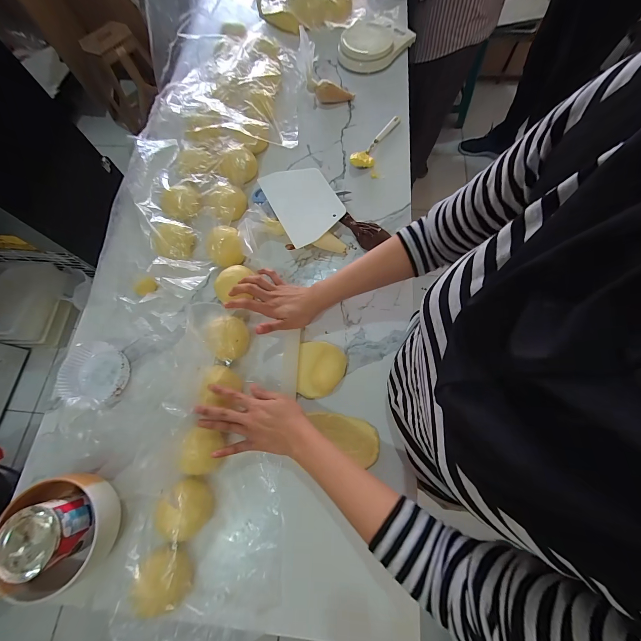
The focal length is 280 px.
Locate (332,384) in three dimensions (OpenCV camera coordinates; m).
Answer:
(0.020, 0.102, 0.454)

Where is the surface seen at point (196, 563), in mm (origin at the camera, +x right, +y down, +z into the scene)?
(-165, 323, 377)

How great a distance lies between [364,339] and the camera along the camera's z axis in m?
0.487

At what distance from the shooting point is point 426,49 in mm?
892

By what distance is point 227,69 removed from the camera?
25.01 inches

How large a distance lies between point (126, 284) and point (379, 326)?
0.461 m

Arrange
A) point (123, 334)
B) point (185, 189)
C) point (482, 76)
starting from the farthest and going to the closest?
point (482, 76) → point (185, 189) → point (123, 334)

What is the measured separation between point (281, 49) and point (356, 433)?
2.887 ft

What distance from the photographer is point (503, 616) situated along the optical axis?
0.692 ft

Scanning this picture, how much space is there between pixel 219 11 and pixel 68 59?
152.0 cm

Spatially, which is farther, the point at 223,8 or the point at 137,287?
the point at 223,8

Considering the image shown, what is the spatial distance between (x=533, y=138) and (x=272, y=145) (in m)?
0.505

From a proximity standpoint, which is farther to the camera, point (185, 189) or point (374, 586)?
point (185, 189)

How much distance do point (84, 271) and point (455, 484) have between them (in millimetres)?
1623

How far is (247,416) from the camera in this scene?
1.315 feet

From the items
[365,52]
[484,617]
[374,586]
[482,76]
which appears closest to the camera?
[484,617]

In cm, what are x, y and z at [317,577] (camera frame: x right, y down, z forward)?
(-0.4, 34.1, 37.6)

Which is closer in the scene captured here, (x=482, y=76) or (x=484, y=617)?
(x=484, y=617)

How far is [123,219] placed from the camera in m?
0.538

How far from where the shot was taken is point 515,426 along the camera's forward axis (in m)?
0.162

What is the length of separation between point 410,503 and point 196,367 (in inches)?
13.48

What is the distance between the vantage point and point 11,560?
323 millimetres

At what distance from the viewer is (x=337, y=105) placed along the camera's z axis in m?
0.664
